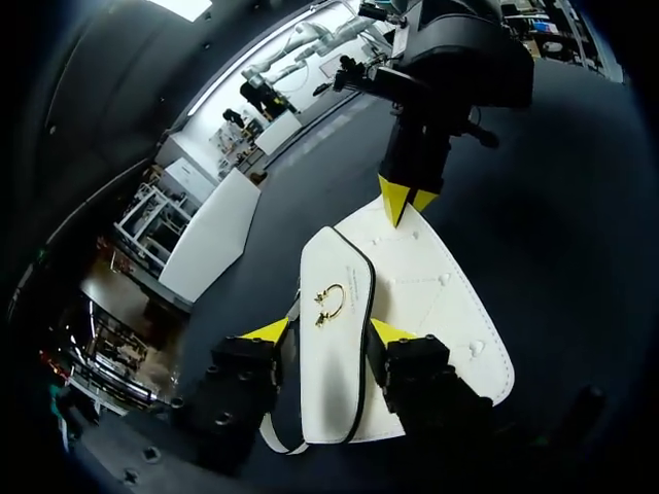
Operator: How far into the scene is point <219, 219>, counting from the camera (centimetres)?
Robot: 51.5 centimetres
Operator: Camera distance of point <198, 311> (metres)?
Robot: 0.534 metres
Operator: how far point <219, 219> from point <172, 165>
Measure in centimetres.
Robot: 470.1 centimetres
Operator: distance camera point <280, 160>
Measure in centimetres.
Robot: 110.7 centimetres
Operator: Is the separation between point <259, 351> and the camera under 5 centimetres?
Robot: No
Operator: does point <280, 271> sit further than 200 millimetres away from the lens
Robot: Yes
